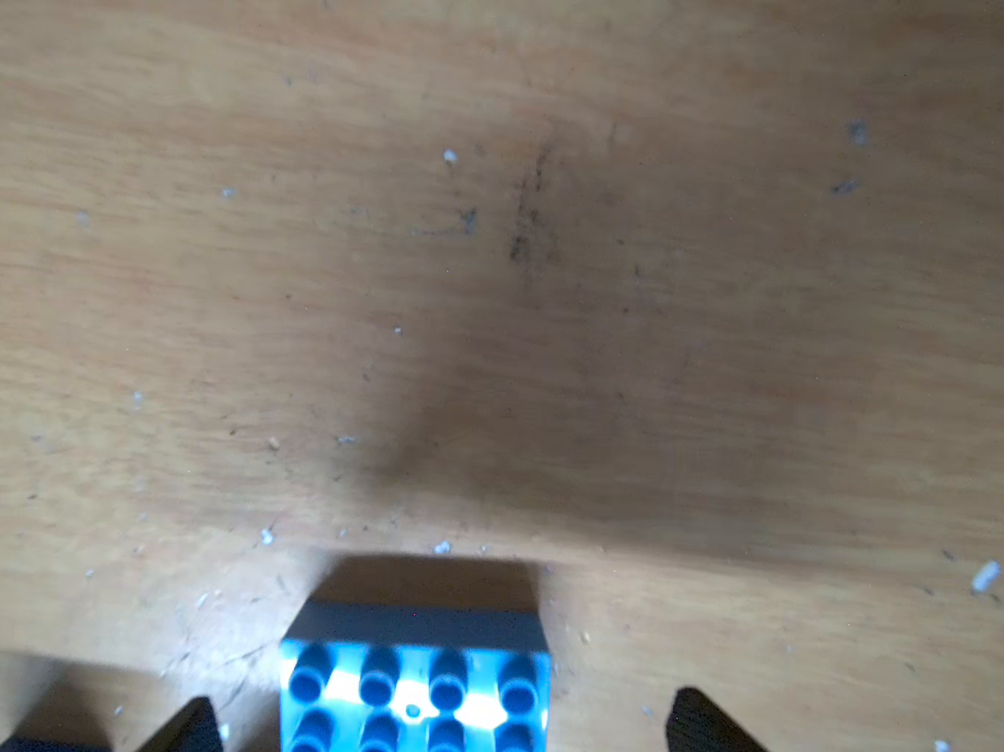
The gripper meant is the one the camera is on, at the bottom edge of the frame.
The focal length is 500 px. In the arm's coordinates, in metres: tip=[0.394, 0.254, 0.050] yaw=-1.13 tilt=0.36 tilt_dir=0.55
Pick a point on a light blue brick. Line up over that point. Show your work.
Light blue brick: pixel (410, 714)
Going straight down, the gripper lands at: (438, 667)
Error right in the image ≈ -0.007 m
Error up in the image ≈ -0.012 m
Image right, in the arm's axes = (cos(yaw), sin(yaw)) = (cos(-1.13), sin(-1.13)) = (0.427, -0.904)
Image up, in the arm's axes = (-sin(yaw), cos(yaw)) = (0.904, 0.427)
Move = error right × image right + error up × image up = -0.007 × (0.427, -0.904) + (-0.012) × (0.904, 0.427) = (-0.014, 0.001) m
Target = tip + move = (0.394, 0.254) + (-0.014, 0.001) = (0.380, 0.255) m
Distance to move = √((-0.014)² + 0.001²) = 0.014 m
Already lined up (within 0.02 m)? 0.014 < 0.02, so yes
